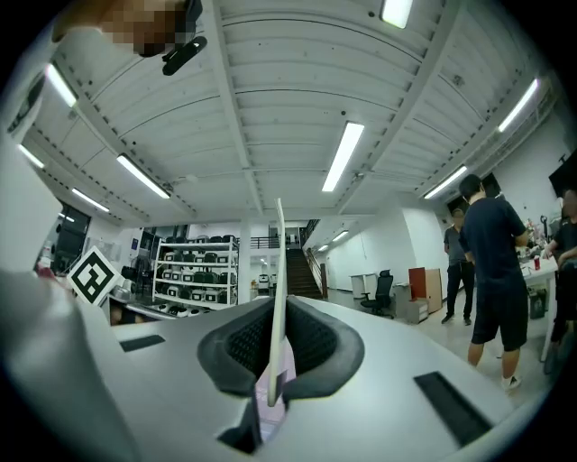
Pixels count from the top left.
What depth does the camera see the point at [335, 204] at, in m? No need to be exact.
3.44
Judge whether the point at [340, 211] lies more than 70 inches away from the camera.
Yes
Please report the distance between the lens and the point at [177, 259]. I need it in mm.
2750
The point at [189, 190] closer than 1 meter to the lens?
No
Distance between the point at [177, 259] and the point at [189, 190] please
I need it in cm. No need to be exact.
168
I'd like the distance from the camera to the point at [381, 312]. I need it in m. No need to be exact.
2.40
